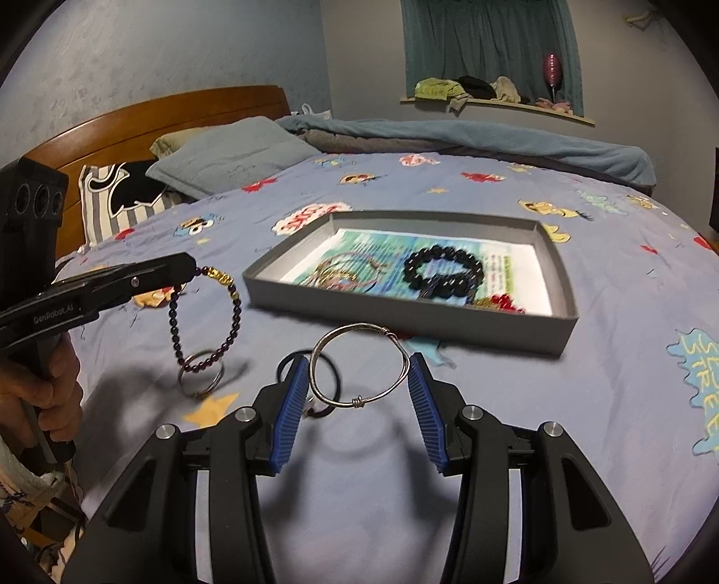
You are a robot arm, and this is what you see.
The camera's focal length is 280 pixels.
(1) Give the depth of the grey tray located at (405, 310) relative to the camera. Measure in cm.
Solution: Maybe 19.4 cm.
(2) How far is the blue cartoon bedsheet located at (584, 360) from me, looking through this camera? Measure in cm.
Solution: About 14.7 cm.
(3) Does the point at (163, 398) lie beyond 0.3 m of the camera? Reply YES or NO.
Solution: NO
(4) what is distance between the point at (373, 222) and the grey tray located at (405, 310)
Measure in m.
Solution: It's about 0.212 m.
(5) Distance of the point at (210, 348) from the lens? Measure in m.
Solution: Looks like 0.222 m.
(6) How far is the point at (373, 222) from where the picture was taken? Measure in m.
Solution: I'd say 0.374 m.
